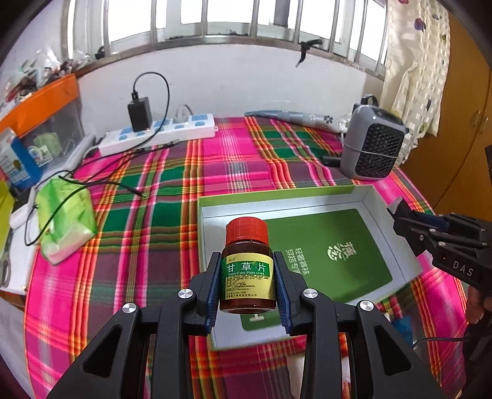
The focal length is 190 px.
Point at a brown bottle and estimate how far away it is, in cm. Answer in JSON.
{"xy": [246, 269], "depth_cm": 9.3}
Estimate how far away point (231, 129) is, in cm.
38.1
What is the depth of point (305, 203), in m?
0.228
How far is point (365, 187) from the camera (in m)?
0.230
